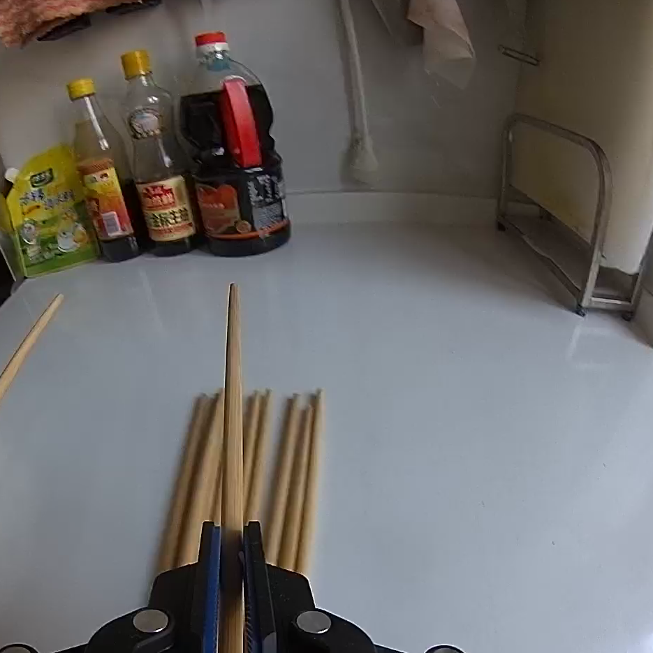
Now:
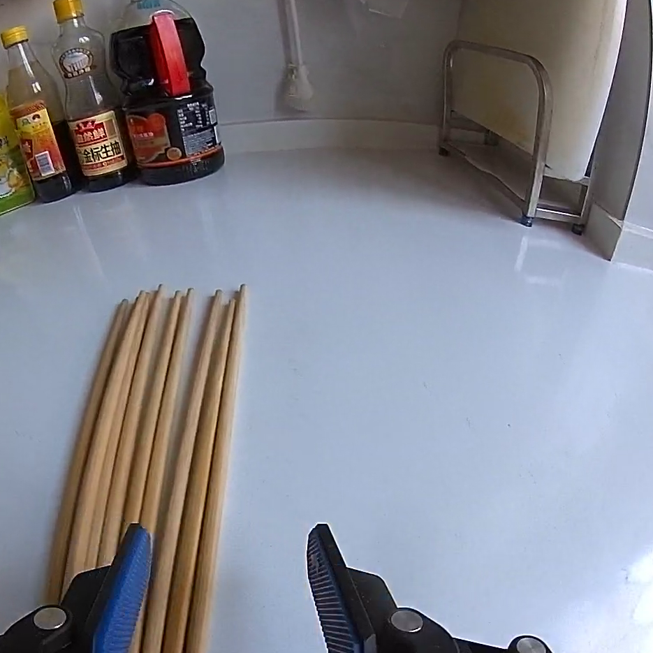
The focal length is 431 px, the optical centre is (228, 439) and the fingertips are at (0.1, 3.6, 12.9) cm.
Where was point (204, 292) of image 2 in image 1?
[282, 395]
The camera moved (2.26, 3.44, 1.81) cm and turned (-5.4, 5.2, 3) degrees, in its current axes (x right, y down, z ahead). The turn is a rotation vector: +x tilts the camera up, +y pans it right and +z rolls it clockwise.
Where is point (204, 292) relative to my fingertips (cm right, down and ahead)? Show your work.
Same point in image 1: (282, 395)
Lens distortion: too large to triangulate
Estimated depth ≈ 26.6 cm
Right of the camera ≈ -1.5 cm
Down from the camera ≈ -9.5 cm
From the fingertips = (right, down, depth) - fingertips = (-1.5, -9.5, 26.6) - (0.1, 3.6, 12.9) = (-1.6, -13.1, 13.7) cm
If I closed now, would that point be between the fingertips? no
